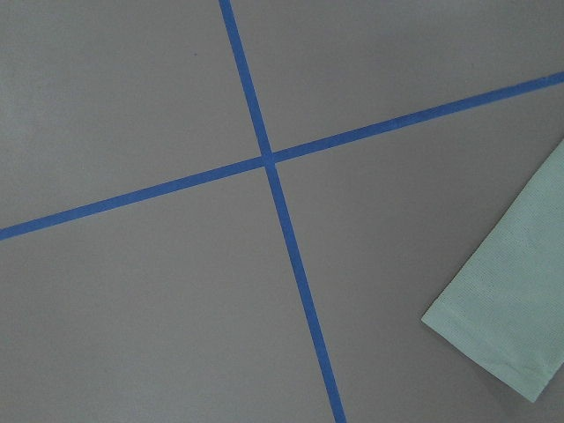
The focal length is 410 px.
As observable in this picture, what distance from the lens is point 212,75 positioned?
0.379 metres

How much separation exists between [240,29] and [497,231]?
0.299 m

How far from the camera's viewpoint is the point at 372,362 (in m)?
0.373

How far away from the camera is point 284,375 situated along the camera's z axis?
374mm

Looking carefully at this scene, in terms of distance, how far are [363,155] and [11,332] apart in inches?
14.37

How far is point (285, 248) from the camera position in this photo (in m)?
0.376

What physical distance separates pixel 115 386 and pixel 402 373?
26.4cm

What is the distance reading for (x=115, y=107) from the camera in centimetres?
38.0

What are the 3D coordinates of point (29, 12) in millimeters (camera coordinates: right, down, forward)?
(-238, -189, 383)

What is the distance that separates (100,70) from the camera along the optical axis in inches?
14.99

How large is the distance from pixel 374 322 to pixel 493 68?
0.841 feet

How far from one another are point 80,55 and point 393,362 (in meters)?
0.405

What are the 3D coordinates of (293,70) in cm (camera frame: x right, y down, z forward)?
(1.1, -13.2, 37.8)

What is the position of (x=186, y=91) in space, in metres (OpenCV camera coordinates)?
(-0.089, -0.113, 0.379)

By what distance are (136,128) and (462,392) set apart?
38.4 centimetres

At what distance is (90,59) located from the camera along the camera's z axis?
1.250ft

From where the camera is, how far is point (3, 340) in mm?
380

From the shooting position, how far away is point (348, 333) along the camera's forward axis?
14.72 inches
